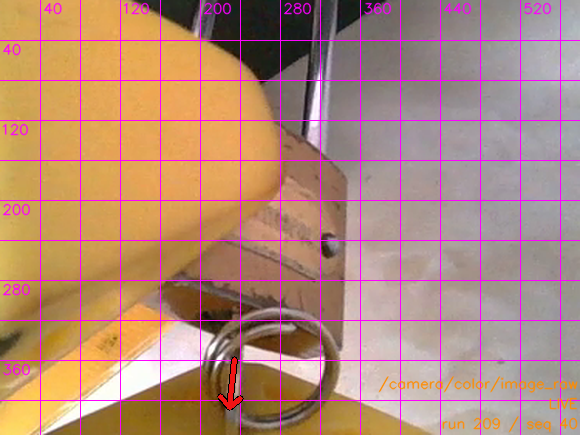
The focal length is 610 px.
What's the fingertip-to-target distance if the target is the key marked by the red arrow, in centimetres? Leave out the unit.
2.5

